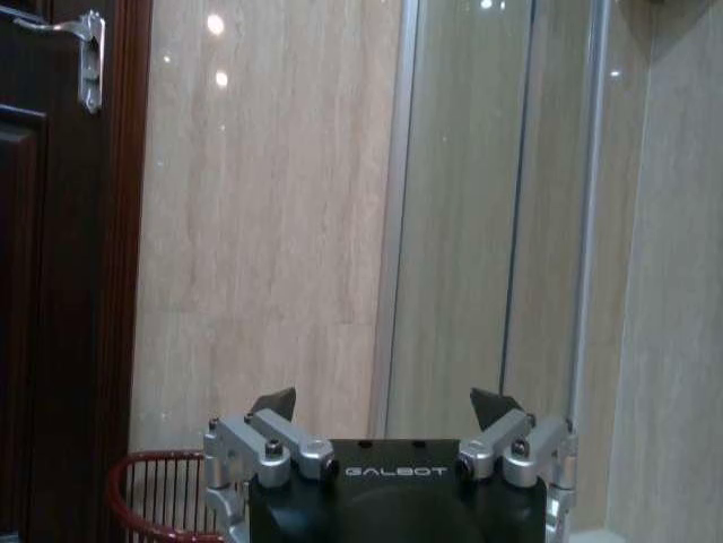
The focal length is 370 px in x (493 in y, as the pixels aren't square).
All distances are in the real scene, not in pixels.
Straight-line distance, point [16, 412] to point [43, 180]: 13.8 inches.
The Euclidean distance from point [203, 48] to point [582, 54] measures 38.0 inches.
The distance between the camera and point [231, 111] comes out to 29.0 inches.
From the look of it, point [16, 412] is 28.7 inches from the camera.
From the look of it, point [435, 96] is 33.9 inches from the camera.
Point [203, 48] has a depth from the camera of 28.1 inches.
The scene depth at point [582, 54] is 39.7 inches.
